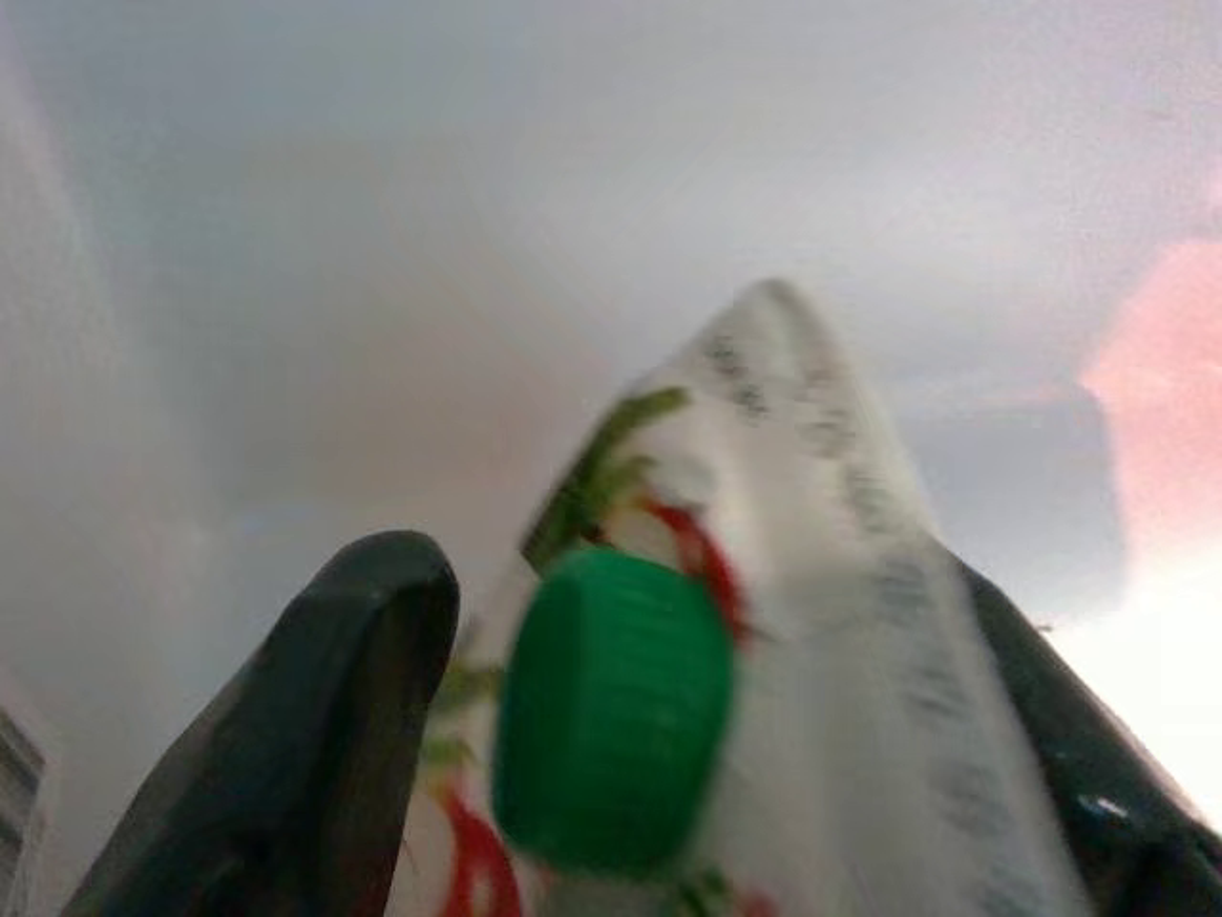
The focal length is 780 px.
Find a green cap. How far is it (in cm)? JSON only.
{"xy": [621, 667], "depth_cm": 6.6}
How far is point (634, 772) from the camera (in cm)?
6.5
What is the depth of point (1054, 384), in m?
0.22
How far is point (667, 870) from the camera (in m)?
0.07
